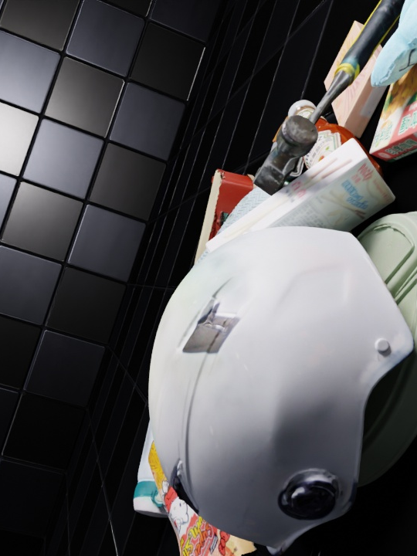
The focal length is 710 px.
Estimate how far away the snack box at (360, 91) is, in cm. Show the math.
Edge pixels: (379, 44), (338, 125)
True span: about 10.4 cm
Span in the image = sqrt((379 - 338)^2 + (125 - 44)^2) = 91 px
Distance from the camera = focal length * true span / span in the image = 710 * 10.4 / 91 = 81.1 cm
